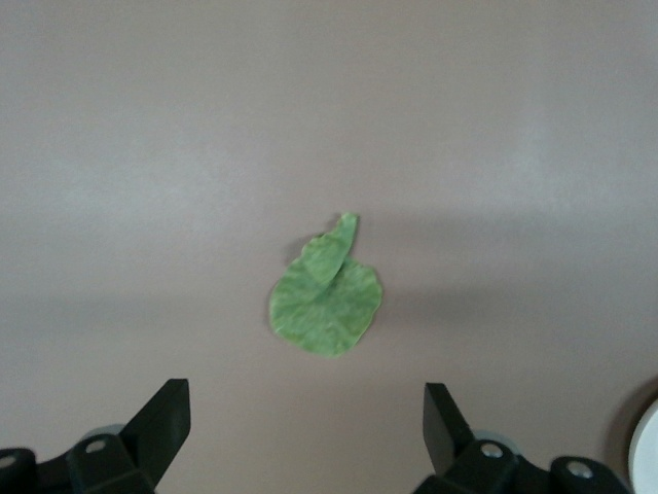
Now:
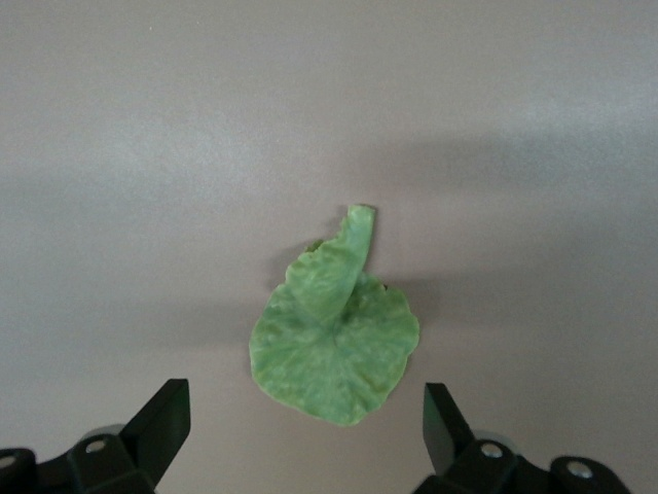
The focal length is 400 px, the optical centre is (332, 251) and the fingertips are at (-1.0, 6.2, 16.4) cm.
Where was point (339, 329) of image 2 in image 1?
[330, 293]
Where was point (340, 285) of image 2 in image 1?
[334, 261]
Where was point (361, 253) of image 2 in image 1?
[348, 242]
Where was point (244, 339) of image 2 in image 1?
[265, 298]
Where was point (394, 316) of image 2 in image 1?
[366, 285]
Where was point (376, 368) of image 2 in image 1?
[353, 320]
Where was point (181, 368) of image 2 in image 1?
[213, 322]
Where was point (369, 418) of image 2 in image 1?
[346, 356]
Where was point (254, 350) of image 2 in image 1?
[273, 304]
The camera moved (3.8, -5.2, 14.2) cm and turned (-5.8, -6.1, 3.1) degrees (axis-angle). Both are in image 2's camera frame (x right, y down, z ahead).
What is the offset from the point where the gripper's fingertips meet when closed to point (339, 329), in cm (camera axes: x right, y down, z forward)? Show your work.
Same point in image 1: (330, 293)
Lens distortion: small
Without the rotation = (330, 293) rotated by (5.8, 6.1, -3.1) degrees = (374, 251)
Parallax in y = 251 - 329 = -78 px
Pixels from centre = 251 - 251 = 0 px
Depth = (focal length · move down - pixels from centre · move ahead) / parallax = (400 · (-5.2) - 0 · 14.2) / (-78) = (-2080 - 0) / (-78) = -2080 / (-78) = 26.7 cm
Right of the camera = (x - centre x) · depth / focal length = (339 - 332) · 26.7 / 400 = 0.5 cm
Down from the camera = (y - centre y) · depth / focal length = (329 - 251) · 26.7 / 400 = 5.2 cm
Offset = (right, down, depth) - fingertips = (0.5, 5.2, 26.7) - (-1.0, 6.2, 16.4) = (1.5, -1.0, 10.3) cm
Would the fingertips close on that exact spot? no
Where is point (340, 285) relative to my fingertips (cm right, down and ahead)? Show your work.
Same point in image 1: (334, 261)
Lens distortion: small
Without the rotation = (334, 261) rotated by (5.8, 6.1, -3.1) degrees = (376, 219)
Parallax in y = 219 - 285 = -66 px
Pixels from centre = 219 - 251 = -32 px
Depth = (focal length · move down - pixels from centre · move ahead) / parallax = (400 · (-5.2) - (-32) · 14.2) / (-66) = (-2080 - (-454.4)) / (-66) = -1625.6 / (-66) = 24.6 cm
Right of the camera = (x - centre x) · depth / focal length = (340 - 332) · 24.6 / 400 = 0.5 cm
Down from the camera = (y - centre y) · depth / focal length = (285 - 251) · 24.6 / 400 = 2.1 cm
Offset = (right, down, depth) - fingertips = (0.5, 2.1, 24.6) - (-1.0, 6.2, 16.4) = (1.5, -4.1, 8.2) cm
Would the fingertips close on that exact spot? no
